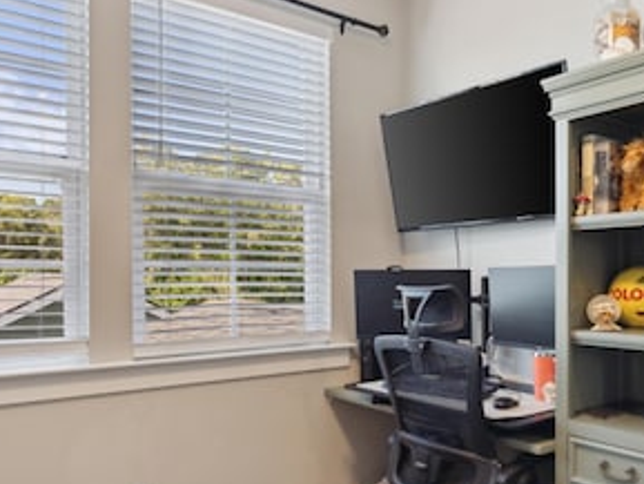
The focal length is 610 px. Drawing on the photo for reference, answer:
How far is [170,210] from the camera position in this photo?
2551 millimetres

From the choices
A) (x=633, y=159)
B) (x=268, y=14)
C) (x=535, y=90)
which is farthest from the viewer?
(x=268, y=14)

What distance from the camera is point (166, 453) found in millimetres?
2431

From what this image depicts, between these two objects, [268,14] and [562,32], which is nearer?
[562,32]

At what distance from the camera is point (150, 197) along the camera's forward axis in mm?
2515

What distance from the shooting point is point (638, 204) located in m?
1.75

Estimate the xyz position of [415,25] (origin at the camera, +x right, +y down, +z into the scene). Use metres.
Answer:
(0.49, -1.09, 3.15)

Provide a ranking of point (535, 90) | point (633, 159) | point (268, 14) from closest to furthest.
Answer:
point (633, 159)
point (535, 90)
point (268, 14)

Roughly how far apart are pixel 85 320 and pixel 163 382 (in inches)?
14.5

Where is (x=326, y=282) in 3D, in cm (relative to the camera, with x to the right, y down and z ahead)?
(3, 19, 288)

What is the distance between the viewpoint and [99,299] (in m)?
2.35

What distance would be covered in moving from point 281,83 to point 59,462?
5.83ft

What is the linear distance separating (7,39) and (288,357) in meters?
1.57

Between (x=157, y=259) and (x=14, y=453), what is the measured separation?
32.5 inches

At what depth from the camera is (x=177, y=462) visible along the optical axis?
8.04 feet

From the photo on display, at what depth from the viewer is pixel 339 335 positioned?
2916 millimetres

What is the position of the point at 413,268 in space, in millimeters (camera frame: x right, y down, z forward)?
(453, 133, 2927)

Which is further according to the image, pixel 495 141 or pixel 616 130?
pixel 495 141

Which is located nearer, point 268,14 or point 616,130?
point 616,130

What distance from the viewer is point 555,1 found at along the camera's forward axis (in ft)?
7.85

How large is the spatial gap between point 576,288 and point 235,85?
65.7 inches

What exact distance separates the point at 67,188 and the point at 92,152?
156 mm

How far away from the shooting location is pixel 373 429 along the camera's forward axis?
2.94m
